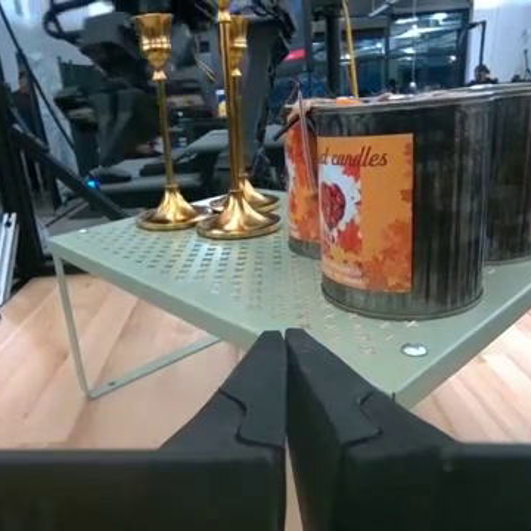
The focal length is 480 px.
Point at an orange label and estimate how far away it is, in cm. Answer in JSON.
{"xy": [365, 168], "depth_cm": 17.1}
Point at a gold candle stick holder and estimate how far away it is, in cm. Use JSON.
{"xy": [174, 216], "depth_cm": 39.5}
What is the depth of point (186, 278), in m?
0.28
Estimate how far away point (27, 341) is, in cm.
56.4
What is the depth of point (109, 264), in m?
0.31
